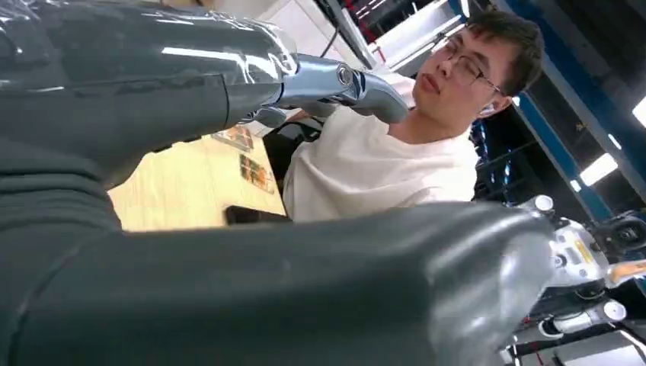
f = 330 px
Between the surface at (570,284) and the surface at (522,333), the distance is 1.1 ft.
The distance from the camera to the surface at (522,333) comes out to 5.5 ft.
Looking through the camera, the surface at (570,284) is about 5.1 ft away.
